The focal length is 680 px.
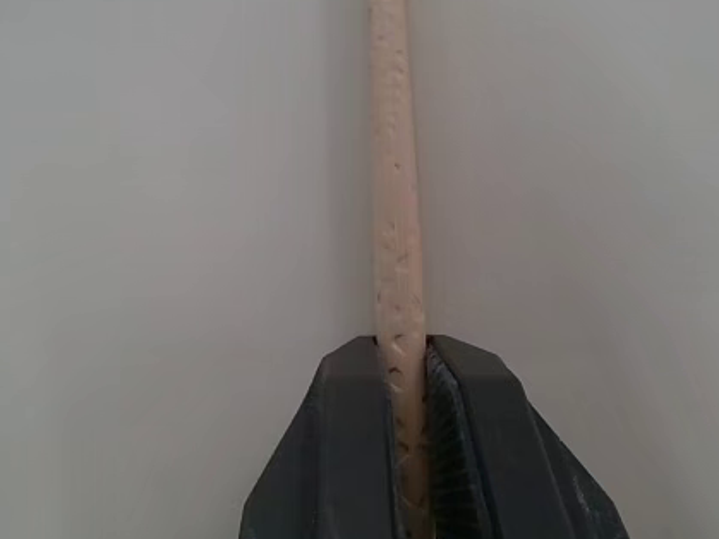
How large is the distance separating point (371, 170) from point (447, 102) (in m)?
0.02

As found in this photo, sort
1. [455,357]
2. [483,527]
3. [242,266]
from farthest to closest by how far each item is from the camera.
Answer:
[242,266], [455,357], [483,527]

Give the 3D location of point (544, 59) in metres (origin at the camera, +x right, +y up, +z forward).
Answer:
(0.031, 0.035, 0.117)

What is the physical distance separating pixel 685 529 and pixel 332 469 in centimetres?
5.6

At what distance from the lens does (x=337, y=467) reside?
0.06 meters

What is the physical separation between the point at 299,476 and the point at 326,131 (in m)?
0.07

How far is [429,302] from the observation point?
0.332 feet

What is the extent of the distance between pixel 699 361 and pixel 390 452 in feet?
0.19

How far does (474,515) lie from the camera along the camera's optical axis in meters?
0.06

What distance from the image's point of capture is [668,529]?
0.297 ft

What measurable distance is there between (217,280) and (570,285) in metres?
0.05

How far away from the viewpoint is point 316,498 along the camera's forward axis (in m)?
0.06

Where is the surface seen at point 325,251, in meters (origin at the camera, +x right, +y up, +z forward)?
(-0.006, 0.003, 0.107)

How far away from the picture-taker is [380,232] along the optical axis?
0.331 feet

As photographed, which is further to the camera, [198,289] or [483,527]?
[198,289]

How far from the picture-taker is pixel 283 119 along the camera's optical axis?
117 mm

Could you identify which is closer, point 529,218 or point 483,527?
point 483,527

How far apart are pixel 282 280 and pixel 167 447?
0.100 feet

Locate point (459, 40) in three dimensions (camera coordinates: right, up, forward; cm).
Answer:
(1.7, 3.9, 11.8)

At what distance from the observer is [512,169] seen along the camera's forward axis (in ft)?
0.36

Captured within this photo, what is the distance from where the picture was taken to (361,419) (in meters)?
0.07

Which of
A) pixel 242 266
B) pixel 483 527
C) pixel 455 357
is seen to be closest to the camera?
pixel 483 527

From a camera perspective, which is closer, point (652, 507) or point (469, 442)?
point (469, 442)
